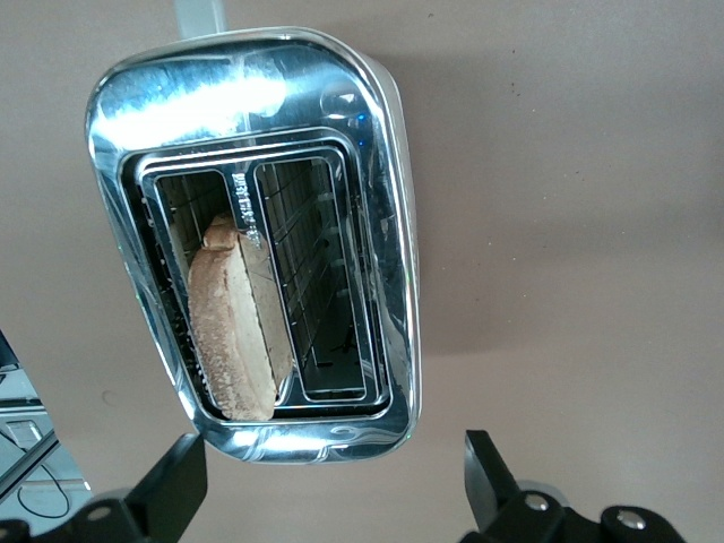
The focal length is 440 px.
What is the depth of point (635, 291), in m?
0.41
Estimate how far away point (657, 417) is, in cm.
46.4
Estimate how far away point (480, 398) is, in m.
0.47
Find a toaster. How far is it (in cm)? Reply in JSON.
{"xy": [269, 129], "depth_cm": 19.6}
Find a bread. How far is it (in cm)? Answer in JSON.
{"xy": [238, 317], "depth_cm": 20.4}
